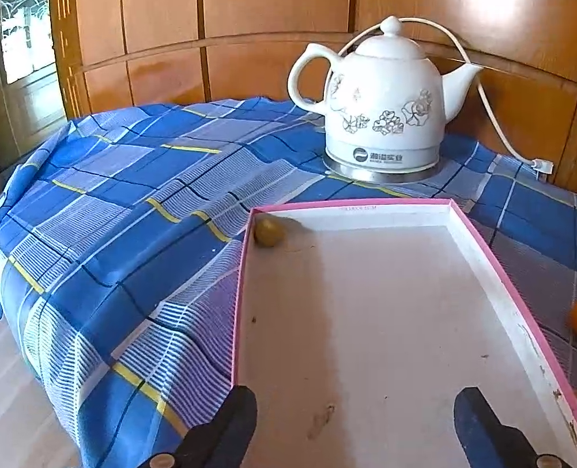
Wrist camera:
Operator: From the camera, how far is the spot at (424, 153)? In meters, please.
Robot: 0.392
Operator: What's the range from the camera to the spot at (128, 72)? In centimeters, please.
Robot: 95.6
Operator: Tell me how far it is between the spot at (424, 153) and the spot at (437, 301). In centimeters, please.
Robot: 21.5
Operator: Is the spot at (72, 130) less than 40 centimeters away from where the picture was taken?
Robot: Nope.
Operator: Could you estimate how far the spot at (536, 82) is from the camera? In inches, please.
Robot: 15.4
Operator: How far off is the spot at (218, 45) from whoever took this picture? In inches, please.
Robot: 28.2
